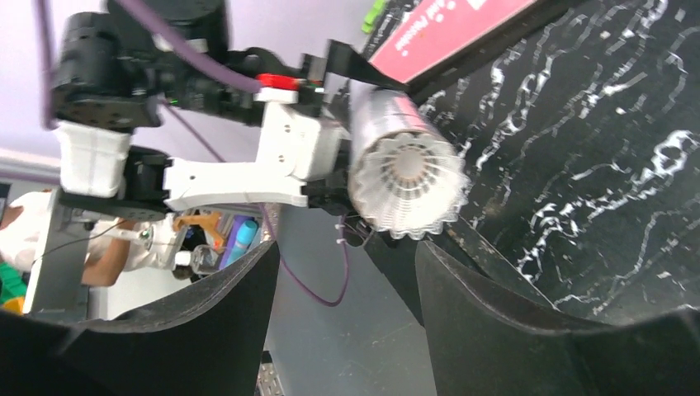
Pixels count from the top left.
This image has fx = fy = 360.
**Question:** Let me know the depth of point column 253, row 275. Give it in meters.
**Answer:** 0.109 meters.

**Question:** Point column 133, row 292 vs point column 91, row 169: how much deeper into the scene is the first (meters)?
**Answer:** 1.998 meters.

**Question:** How far off is point column 448, row 84 from point column 239, row 338 (meters)?
**Answer:** 0.516 meters.

